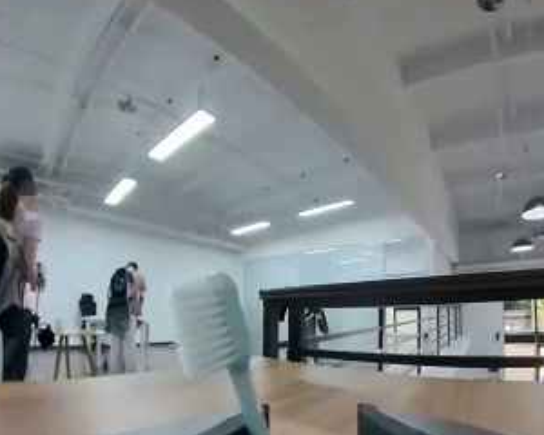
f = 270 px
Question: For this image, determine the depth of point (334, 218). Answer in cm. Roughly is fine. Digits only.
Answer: 706

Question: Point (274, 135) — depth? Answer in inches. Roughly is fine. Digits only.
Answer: 190

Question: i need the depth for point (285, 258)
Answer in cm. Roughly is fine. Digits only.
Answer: 740

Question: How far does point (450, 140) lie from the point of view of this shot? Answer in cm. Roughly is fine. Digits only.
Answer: 415

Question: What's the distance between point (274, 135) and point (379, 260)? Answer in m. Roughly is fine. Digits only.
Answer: 3.78

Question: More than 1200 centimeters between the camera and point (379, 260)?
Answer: nope

